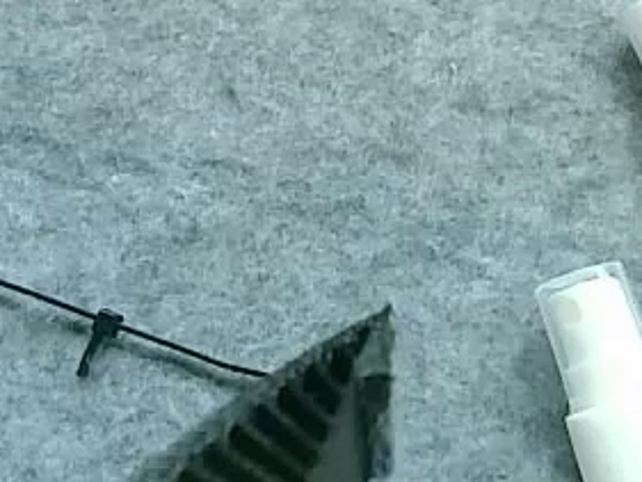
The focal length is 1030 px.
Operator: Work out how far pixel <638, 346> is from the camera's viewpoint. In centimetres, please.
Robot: 18.4 cm
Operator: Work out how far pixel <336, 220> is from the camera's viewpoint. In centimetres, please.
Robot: 22.0 cm
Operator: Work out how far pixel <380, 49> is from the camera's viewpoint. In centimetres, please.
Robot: 23.6 cm
